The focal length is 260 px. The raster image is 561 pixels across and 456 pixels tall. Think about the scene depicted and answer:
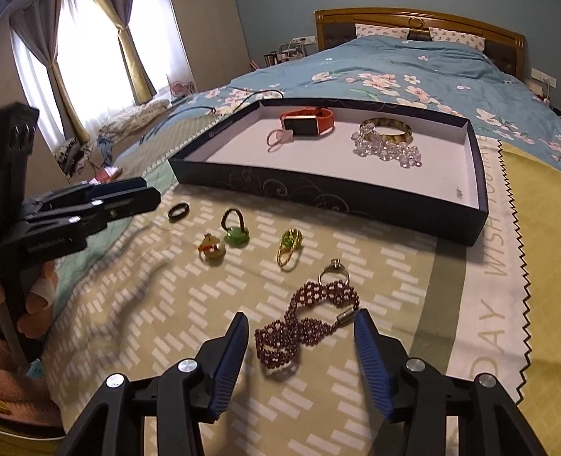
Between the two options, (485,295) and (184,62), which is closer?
(485,295)

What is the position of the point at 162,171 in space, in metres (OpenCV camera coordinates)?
(-0.163, -0.080, 0.319)

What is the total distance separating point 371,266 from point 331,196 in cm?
5.9

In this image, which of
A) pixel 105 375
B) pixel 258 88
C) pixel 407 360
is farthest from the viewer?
pixel 258 88

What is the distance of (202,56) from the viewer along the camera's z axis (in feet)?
6.766

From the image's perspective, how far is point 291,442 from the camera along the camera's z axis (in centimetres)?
8.5

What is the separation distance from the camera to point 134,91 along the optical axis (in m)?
1.956

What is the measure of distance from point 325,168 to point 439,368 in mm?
190

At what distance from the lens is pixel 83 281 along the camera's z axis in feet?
0.644

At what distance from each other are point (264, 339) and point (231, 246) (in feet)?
0.261

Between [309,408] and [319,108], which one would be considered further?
[319,108]

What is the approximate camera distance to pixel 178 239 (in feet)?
0.671

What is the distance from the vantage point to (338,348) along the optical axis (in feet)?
0.381

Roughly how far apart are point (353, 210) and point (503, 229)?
0.125 m

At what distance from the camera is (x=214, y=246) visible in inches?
6.87

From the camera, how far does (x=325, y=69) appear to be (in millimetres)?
871

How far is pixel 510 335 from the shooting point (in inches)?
3.50

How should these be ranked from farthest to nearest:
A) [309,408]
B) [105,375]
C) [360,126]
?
[360,126] > [105,375] > [309,408]

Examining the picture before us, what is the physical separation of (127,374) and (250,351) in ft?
0.288

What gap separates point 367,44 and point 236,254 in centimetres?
197.5

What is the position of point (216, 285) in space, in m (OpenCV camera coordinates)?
(-0.043, 0.037, 0.162)

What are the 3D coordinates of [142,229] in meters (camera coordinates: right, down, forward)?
(-0.136, -0.001, 0.226)

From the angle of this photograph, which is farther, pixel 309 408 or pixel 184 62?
pixel 184 62
